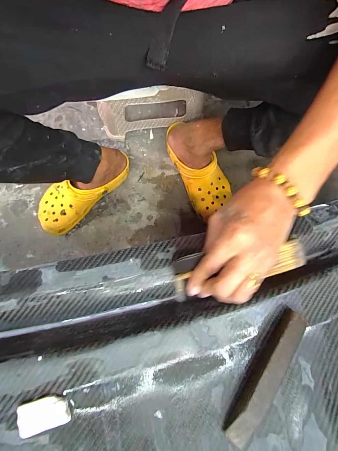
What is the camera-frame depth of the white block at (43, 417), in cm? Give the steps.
Opposite edges: (16, 425), (69, 407)
Physical size across the view ~ 5.5 cm
Apparent size = sqrt((69 - 16)**2 + (425 - 407)**2) = 56 px
Focal length ~ 240 px
Distance = focal length * physical size / apparent size = 240 * 5.5 / 56 = 23.6 cm
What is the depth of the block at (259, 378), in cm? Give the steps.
Opposite edges: (294, 311), (232, 444)
Physical size across the view ~ 15.0 cm
Apparent size = sqrt((294 - 232)**2 + (444 - 311)**2) = 147 px
Distance = focal length * physical size / apparent size = 240 * 15.0 / 147 = 24.5 cm
